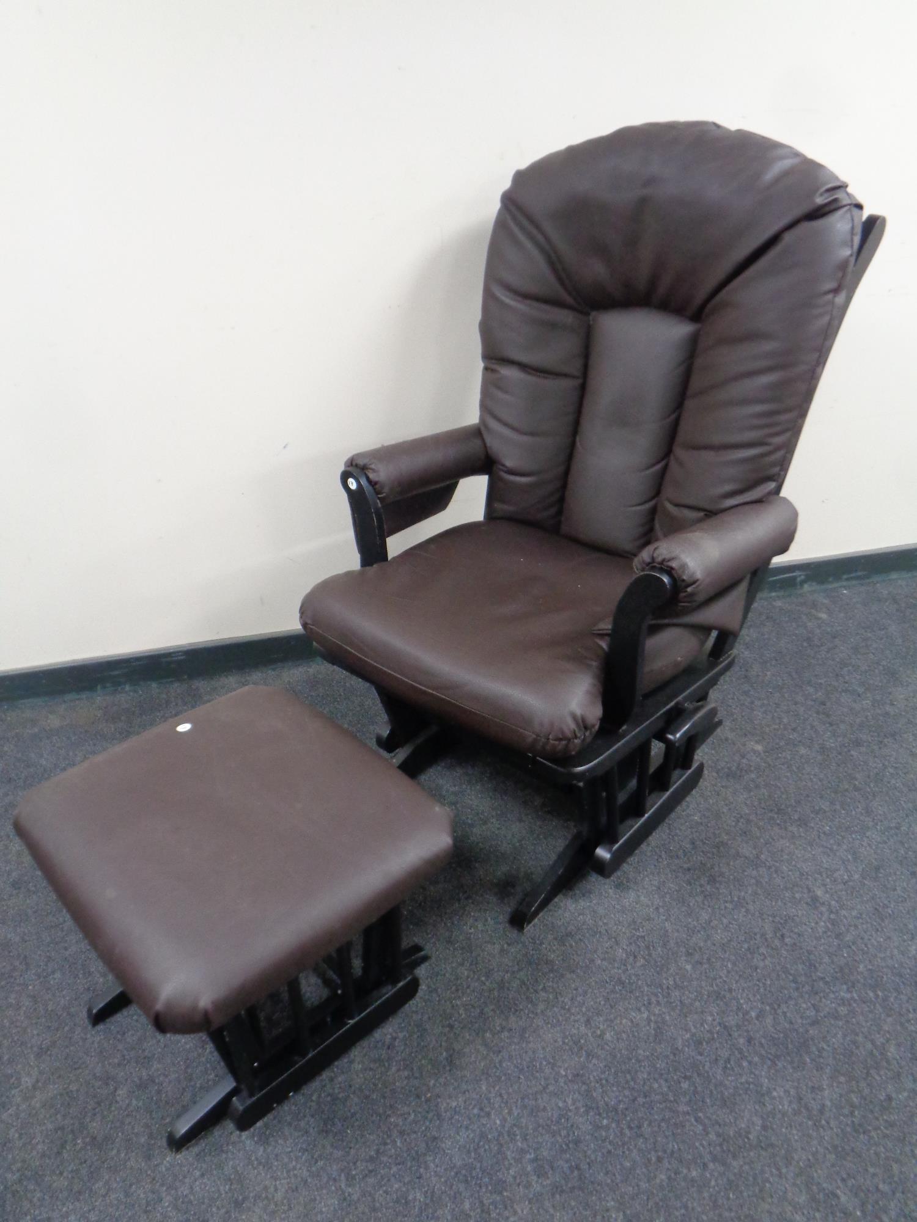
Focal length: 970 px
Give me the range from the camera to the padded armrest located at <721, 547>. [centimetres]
115
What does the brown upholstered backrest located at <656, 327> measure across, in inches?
20
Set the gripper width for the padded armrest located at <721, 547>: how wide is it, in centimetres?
8
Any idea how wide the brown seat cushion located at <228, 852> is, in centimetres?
43
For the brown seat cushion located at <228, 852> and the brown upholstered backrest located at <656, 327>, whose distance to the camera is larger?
brown upholstered backrest
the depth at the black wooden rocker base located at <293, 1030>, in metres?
1.13
